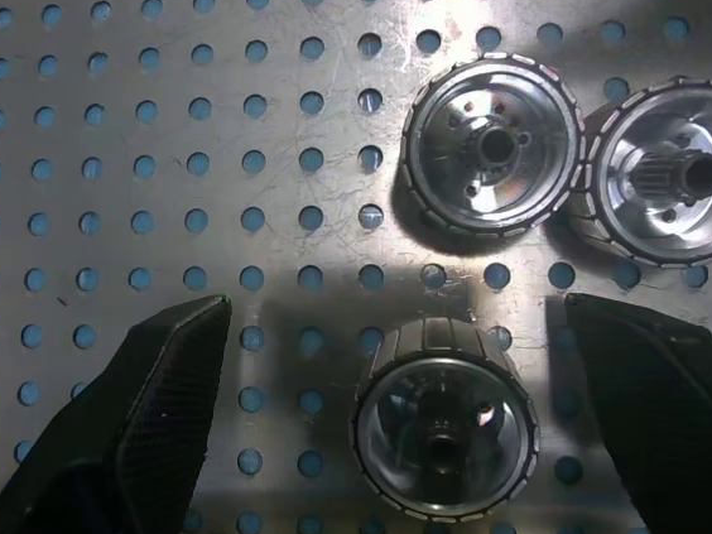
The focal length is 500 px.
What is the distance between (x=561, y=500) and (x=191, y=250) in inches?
4.03

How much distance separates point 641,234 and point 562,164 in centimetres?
2.1

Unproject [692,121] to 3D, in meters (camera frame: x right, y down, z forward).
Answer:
(0.066, -0.028, 0.097)

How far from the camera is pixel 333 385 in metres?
0.115

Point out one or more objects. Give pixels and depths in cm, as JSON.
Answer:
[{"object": "metal rollers", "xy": [446, 431], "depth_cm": 8.7}]

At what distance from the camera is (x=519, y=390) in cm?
8.9

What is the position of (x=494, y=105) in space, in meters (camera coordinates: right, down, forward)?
(0.027, -0.032, 0.098)

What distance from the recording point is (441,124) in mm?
98

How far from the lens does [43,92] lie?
0.414 feet

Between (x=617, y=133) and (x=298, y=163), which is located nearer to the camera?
(x=617, y=133)

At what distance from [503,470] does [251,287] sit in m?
0.067

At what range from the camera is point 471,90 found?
0.321 ft

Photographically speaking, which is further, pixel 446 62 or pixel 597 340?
pixel 446 62

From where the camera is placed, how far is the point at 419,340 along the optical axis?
0.100m

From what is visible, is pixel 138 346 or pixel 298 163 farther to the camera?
pixel 298 163

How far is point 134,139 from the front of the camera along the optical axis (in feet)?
0.402

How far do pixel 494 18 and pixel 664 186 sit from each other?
57 millimetres

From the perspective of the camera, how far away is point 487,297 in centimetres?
11.5
